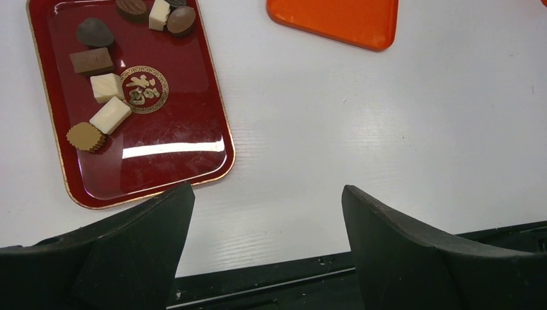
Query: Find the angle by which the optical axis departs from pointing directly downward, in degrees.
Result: 15
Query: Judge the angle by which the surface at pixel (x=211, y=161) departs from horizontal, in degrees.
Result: 2
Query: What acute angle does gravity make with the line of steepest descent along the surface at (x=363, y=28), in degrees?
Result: 90
